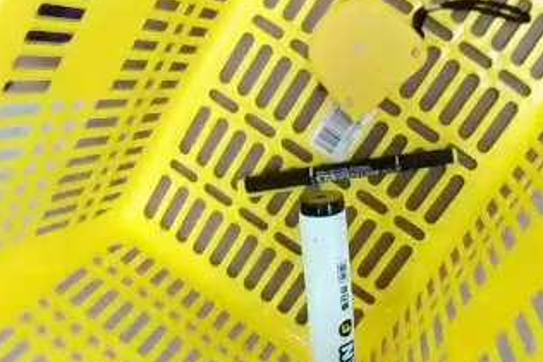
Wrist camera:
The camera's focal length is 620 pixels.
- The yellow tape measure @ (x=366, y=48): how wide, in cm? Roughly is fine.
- Around 6 cm, I'd say.
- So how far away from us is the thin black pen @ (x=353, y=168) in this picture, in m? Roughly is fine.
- Close to 0.36 m.
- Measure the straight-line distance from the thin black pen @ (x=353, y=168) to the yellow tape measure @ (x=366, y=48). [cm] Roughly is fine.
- Estimated: 7 cm.
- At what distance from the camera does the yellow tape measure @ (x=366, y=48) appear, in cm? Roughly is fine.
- Around 33 cm.
